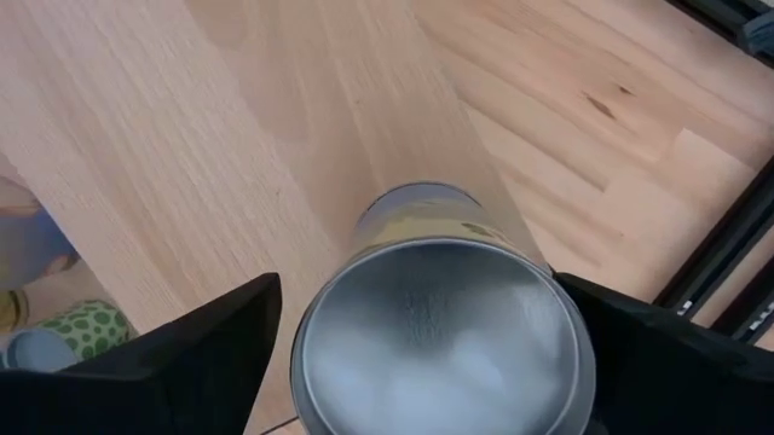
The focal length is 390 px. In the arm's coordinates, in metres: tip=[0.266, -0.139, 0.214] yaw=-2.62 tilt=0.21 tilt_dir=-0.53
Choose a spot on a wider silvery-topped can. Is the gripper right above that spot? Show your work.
Wider silvery-topped can: pixel (442, 346)
Spot straight below the gripper: (423, 287)
Error right in the picture ≈ 0.004 m
Error up in the picture ≈ -0.005 m
Picture right, in the arm's axes = (cos(yaw), sin(yaw)) = (cos(-2.62), sin(-2.62)) = (-0.867, -0.498)
Picture up, in the arm's axes = (-sin(yaw), cos(yaw)) = (0.498, -0.867)
Move = error right × picture right + error up × picture up = 0.004 × (-0.867, -0.498) + (-0.005) × (0.498, -0.867) = (-0.006, 0.002) m
New position = tip + move = (0.266, -0.139) + (-0.006, 0.002) = (0.260, -0.137) m
Distance to move = √((-0.006)² + 0.002²) = 0.006 m
Lined up (within 0.02 m)? 0.006 < 0.02, so yes
